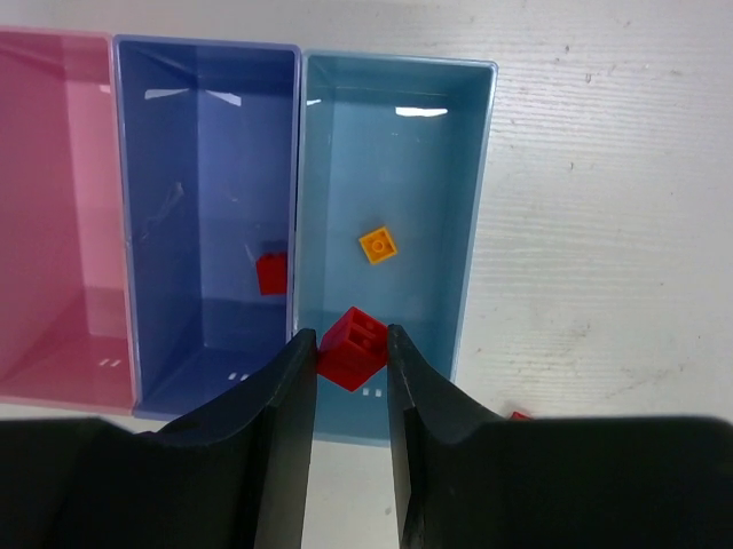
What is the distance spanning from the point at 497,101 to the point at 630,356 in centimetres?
16.8

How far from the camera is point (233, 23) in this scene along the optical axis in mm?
235

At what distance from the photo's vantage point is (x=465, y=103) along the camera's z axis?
0.711ft

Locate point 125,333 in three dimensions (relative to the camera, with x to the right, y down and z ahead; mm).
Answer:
(-152, 35, 281)

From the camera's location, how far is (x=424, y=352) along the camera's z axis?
0.271 metres

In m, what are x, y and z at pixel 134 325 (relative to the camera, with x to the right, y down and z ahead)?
(-0.106, 0.022, 0.204)

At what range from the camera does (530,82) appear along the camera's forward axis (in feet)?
0.766

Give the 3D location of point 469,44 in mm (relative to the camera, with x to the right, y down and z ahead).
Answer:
(52, -120, 231)

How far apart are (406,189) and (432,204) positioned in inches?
0.65

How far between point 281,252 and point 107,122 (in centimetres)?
12.0

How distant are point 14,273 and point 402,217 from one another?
0.199 m

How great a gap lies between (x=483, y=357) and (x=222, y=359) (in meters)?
0.156

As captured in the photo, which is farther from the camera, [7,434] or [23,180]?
[23,180]

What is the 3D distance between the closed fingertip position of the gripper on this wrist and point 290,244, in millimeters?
59

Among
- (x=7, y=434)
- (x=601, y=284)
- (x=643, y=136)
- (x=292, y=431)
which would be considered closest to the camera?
(x=7, y=434)

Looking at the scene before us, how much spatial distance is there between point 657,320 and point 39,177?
349 millimetres

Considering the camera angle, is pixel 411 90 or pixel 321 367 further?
pixel 411 90

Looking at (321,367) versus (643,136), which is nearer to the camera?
(321,367)

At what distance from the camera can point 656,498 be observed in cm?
3.1

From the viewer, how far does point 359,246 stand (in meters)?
0.257

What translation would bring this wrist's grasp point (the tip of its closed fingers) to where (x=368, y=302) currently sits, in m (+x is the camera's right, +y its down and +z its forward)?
(0.005, -0.005, 0.116)

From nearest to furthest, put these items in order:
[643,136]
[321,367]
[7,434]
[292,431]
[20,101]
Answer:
[7,434] → [292,431] → [321,367] → [20,101] → [643,136]

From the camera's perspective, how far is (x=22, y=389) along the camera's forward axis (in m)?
0.219

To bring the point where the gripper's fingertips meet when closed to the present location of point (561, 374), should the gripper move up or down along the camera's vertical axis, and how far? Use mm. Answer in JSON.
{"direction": "down", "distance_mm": 39}

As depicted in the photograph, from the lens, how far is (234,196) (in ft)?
0.834

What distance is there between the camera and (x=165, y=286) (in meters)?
0.227

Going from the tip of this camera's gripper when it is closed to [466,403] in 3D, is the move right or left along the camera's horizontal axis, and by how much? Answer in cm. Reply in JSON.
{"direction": "right", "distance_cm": 2.3}
